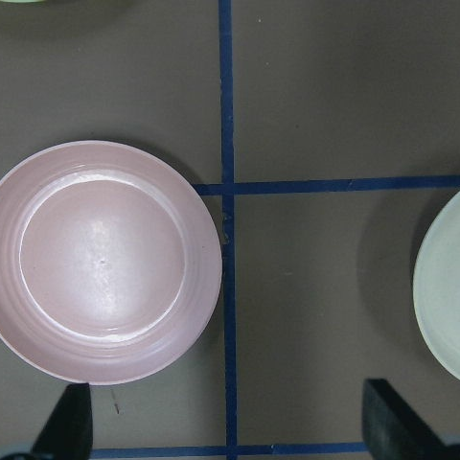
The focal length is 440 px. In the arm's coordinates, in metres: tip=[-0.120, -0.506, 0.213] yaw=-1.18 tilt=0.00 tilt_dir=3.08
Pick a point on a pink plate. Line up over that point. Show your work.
Pink plate: at (96, 251)
Spot straight below the gripper: (206, 268)
Gap right in the image ≈ -0.094 m
Gap up in the image ≈ 0.016 m
Image right, in the arm's axes = (cos(yaw), sin(yaw)) = (cos(-1.18), sin(-1.18)) = (0.381, -0.925)
Image up, in the arm's axes = (-sin(yaw), cos(yaw)) = (0.925, 0.381)
Move = gap right × image right + gap up × image up = -0.094 × (0.381, -0.925) + 0.016 × (0.925, 0.381) = (-0.021, 0.093) m
Goal = tip + move = (-0.120, -0.506) + (-0.021, 0.093) = (-0.141, -0.413) m
Distance to move = √((-0.021)² + 0.093²) = 0.095 m
Lined up to begin with (within 0.02 m)? 0.095 ≥ 0.02, so no
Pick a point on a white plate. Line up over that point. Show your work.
White plate: at (453, 267)
Spot straight below the gripper: (206, 268)
Gap right in the image ≈ 0.208 m
Gap up in the image ≈ -0.002 m
Image right, in the arm's axes = (cos(yaw), sin(yaw)) = (cos(-1.18), sin(-1.18)) = (0.381, -0.925)
Image up, in the arm's axes = (-sin(yaw), cos(yaw)) = (0.925, 0.381)
Move = gap right × image right + gap up × image up = 0.208 × (0.381, -0.925) + (-0.002) × (0.925, 0.381) = (0.077, -0.193) m
Goal = tip + move = (-0.120, -0.506) + (0.077, -0.193) = (-0.043, -0.699) m
Distance to move = √(0.077² + (-0.193)²) = 0.208 m
Lined up to begin with (within 0.02 m)? 0.208 ≥ 0.02, so no
